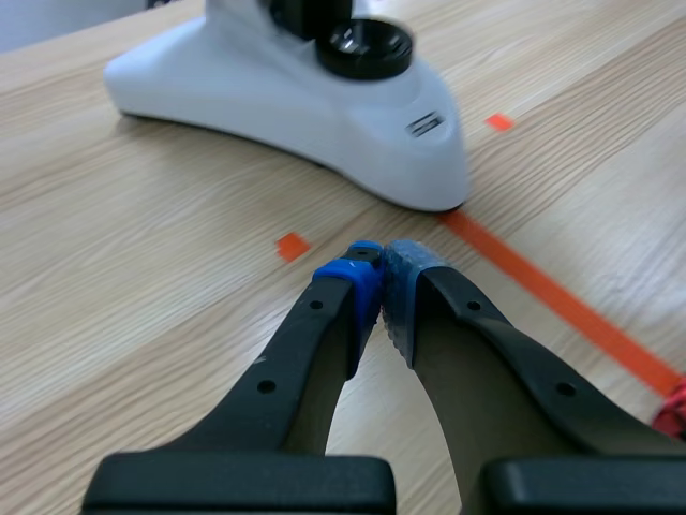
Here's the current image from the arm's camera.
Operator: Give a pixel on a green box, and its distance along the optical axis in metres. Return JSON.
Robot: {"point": null, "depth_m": null}
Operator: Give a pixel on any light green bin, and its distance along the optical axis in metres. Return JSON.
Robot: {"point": null, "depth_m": null}
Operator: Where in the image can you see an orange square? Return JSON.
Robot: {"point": [291, 246]}
